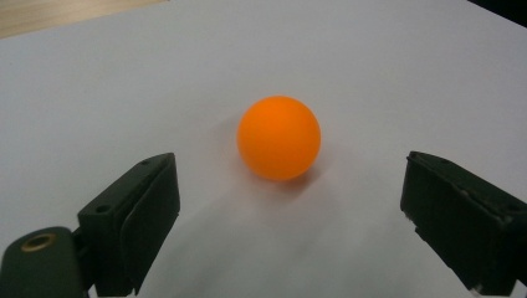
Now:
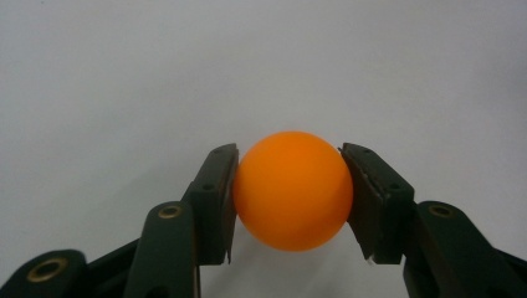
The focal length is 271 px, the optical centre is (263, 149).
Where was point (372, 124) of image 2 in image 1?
[401, 265]
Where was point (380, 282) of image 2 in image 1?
out of view
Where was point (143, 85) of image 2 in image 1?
[88, 192]
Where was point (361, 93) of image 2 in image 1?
[385, 211]
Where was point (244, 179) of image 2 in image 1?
moved
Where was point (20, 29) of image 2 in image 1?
out of view
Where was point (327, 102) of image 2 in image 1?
[337, 225]
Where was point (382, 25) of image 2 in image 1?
[412, 107]
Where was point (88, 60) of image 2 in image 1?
[27, 153]
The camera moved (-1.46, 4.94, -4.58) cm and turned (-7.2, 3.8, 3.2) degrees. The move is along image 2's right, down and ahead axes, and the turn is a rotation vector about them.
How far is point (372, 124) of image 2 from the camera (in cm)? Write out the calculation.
In image 1: (401, 265)
Lens distortion: small
Corrected for the turn = (401, 265) rotated by (7.2, -3.8, -3.2) degrees = (379, 217)
Shift in y = 217 - 124 = 93 px
Pixels from centre = 217 - 149 = 68 px
Depth = (focal length × move down - pixels from centre × move ahead) / shift = (271 × 4.94 - 68 × (-4.58)) / 93 = (1338.74 - (-311.44)) / 93 = 1650.18 / 93 = 17.7 cm
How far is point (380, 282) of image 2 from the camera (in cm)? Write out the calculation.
In image 1: out of view, so can't triangulate
Estimated depth ≈ 12.9 cm
